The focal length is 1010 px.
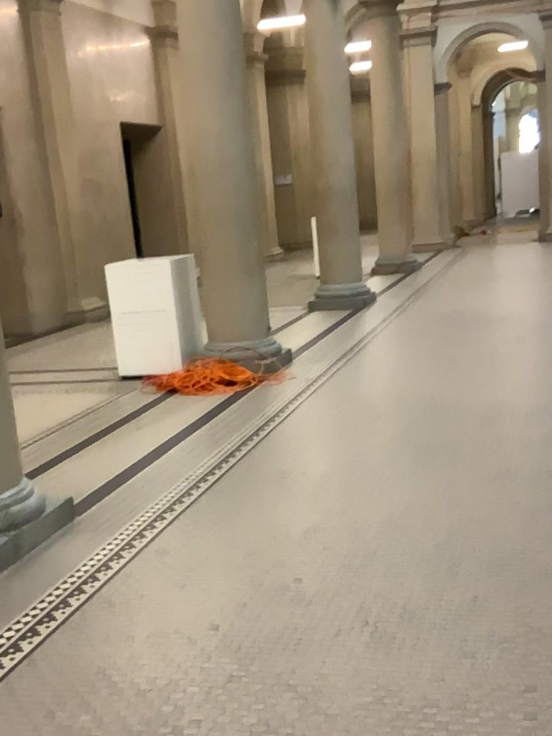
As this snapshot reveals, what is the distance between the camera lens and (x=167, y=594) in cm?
384

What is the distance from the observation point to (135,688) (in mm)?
3119

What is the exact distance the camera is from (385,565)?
12.9 ft

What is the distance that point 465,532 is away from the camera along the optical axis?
4193mm

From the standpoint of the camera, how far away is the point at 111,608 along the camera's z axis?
3.76m

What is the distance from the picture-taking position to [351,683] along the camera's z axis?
9.95ft

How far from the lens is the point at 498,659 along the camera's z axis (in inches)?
122
